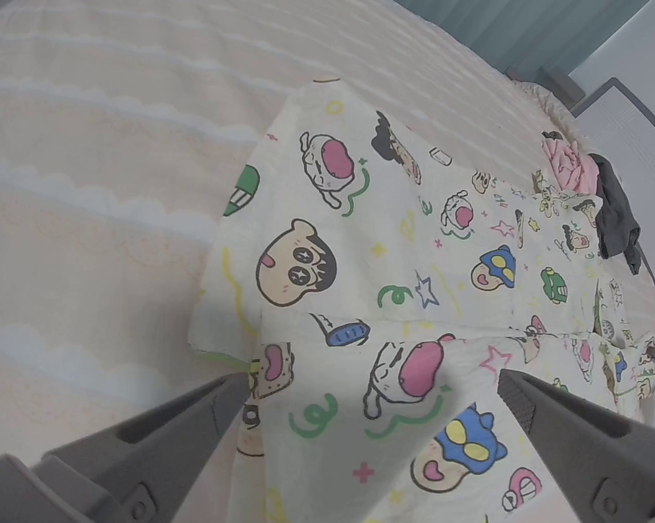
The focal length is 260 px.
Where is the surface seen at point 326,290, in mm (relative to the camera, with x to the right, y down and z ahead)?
(-1, 15, 134)

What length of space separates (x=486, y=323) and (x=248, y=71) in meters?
0.288

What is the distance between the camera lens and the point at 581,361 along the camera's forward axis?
0.576ft

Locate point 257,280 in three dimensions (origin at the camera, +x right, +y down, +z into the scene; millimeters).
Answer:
(-33, 9, 126)

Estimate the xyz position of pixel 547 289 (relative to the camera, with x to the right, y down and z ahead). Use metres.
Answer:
(0.238, 0.034, 0.228)

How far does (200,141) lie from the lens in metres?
0.155

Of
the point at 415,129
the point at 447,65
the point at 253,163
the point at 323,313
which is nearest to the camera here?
the point at 323,313

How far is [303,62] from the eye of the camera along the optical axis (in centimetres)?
24.3

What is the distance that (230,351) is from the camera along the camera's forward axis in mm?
105

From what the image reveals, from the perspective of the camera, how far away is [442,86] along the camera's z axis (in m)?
0.382

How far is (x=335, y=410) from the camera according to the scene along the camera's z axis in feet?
0.315

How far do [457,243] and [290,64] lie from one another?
0.242 m

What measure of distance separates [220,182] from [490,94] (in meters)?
0.723

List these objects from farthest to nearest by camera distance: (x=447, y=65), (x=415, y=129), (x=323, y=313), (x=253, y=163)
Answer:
(x=447, y=65) > (x=415, y=129) > (x=253, y=163) > (x=323, y=313)

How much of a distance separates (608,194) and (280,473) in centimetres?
76.5

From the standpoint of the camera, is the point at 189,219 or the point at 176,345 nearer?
the point at 176,345

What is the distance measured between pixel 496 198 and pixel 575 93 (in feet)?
5.576

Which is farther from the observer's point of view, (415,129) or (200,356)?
(415,129)

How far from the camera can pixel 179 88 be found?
16.7cm

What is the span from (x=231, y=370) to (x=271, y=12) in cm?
43.3

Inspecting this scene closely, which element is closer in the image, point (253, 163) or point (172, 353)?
point (172, 353)

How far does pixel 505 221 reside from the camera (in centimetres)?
22.7

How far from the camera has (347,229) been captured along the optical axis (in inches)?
6.07
